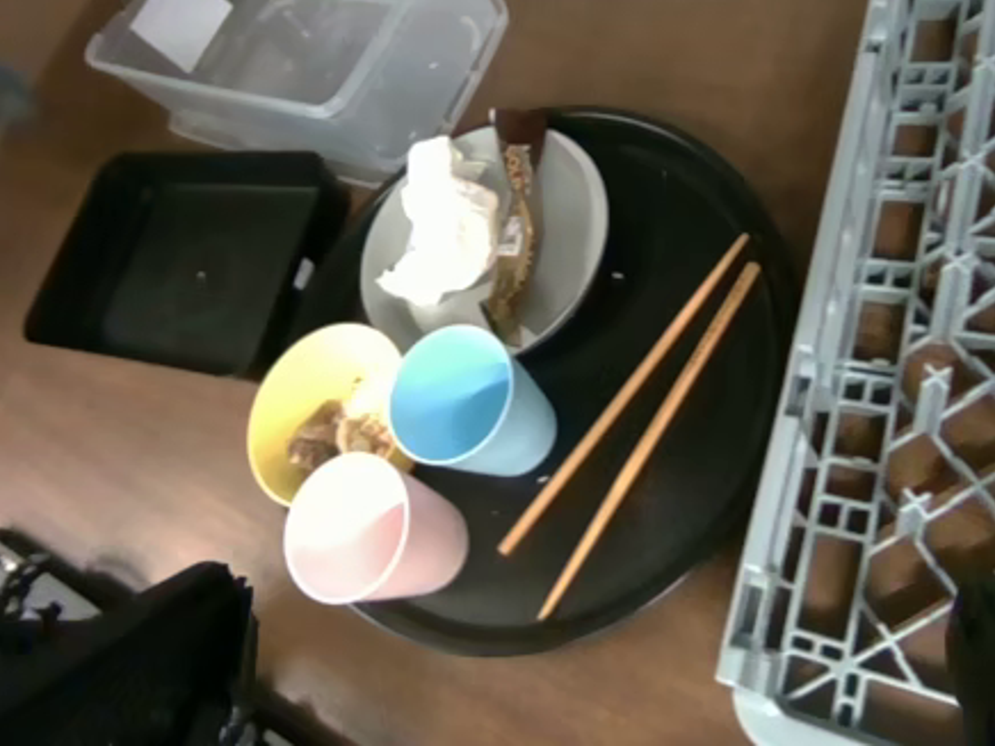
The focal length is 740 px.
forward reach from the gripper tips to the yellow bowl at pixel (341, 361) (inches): 15
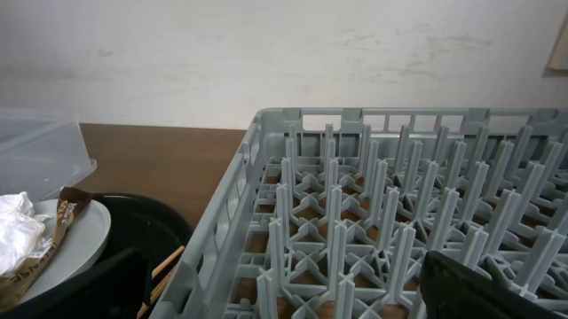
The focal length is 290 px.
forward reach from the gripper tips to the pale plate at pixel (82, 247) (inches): 8
